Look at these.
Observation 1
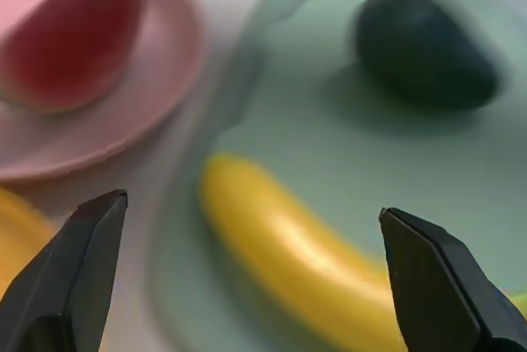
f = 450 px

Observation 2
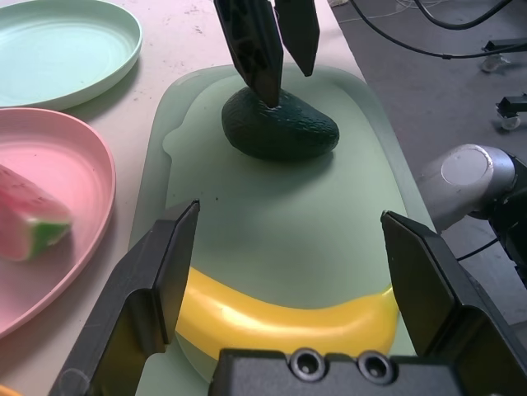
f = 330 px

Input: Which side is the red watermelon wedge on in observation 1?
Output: Left.
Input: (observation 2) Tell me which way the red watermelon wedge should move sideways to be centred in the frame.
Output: Right.
